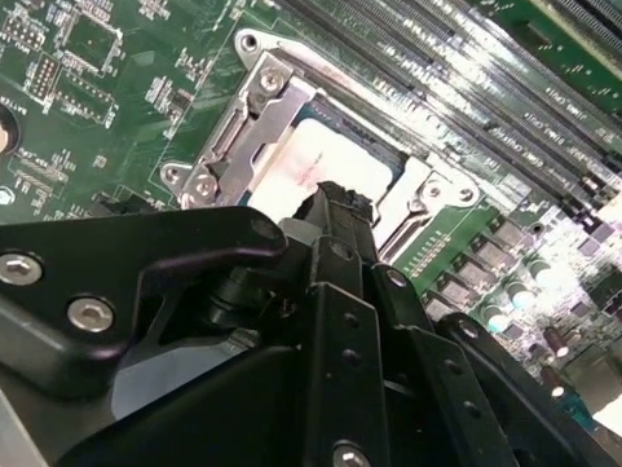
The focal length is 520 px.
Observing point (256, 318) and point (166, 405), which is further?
point (256, 318)

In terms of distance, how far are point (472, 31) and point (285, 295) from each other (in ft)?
0.359

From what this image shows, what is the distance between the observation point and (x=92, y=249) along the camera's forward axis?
0.080 metres

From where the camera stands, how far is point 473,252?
7.83 inches

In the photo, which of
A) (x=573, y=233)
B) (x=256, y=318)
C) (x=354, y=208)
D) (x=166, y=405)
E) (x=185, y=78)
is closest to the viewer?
(x=166, y=405)

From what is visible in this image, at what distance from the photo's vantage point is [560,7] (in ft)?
0.510

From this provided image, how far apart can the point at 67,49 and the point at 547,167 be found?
17.2cm

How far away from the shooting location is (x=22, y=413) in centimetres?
6.3

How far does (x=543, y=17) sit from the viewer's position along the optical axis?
0.447ft

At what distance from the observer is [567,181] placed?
7.26 inches

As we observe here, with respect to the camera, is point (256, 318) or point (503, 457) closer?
point (503, 457)

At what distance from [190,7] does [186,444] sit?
5.77 inches

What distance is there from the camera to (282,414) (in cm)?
7.3

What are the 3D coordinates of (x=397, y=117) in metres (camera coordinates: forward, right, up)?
(0.178, 0.030, 0.040)

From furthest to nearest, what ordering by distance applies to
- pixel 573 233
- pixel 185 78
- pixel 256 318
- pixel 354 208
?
pixel 573 233, pixel 185 78, pixel 354 208, pixel 256 318

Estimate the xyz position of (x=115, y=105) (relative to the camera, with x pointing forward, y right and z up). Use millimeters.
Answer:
(182, -70, 46)

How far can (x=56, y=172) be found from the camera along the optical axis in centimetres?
19.4

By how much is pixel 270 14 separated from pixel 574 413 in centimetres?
20.7

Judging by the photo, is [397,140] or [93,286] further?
[397,140]

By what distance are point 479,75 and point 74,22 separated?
0.136 metres

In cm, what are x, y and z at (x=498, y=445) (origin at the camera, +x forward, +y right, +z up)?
(7.8, 2.9, -3.2)

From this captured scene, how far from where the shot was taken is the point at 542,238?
0.199m

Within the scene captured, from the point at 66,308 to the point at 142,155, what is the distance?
0.132 metres
